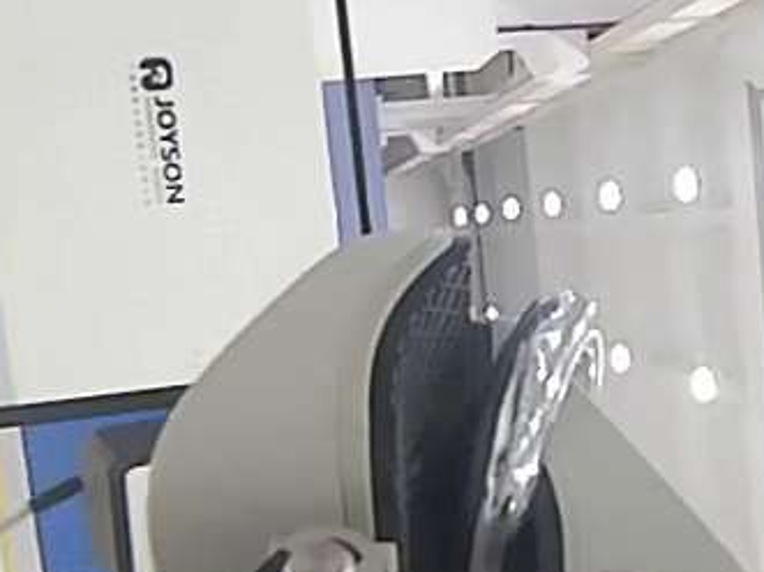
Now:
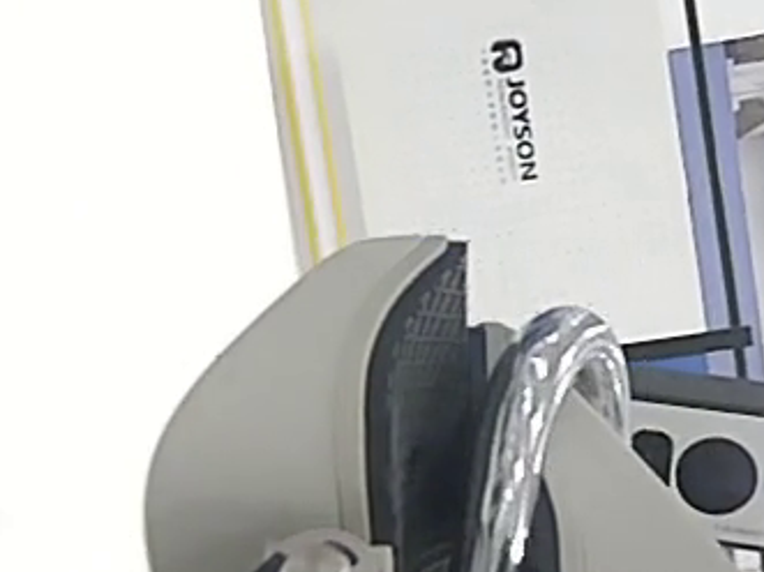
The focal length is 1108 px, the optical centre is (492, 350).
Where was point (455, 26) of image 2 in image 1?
[103, 38]
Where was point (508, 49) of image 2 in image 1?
[158, 67]
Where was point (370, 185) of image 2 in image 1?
[0, 196]
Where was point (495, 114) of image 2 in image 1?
[141, 133]
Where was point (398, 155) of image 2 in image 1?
[34, 167]
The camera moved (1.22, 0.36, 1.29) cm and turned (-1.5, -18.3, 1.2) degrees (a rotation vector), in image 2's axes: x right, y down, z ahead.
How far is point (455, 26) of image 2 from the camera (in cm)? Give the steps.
Match in image 1: (103, 38)
Lens distortion: small
Without the rotation = (103, 38) rotated by (1.5, 18.3, -1.2) degrees = (464, 29)
Parallax in x = 464 − 455 = 9 px, too small to triangulate
Estimated depth ≈ 299.9 cm
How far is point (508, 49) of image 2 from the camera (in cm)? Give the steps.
Match in image 1: (158, 67)
Lens distortion: small
Without the rotation = (158, 67) rotated by (1.5, 18.3, -1.2) degrees = (515, 52)
Parallax in x = 515 − 508 = 7 px, too small to triangulate
Estimated depth ≈ 299.0 cm
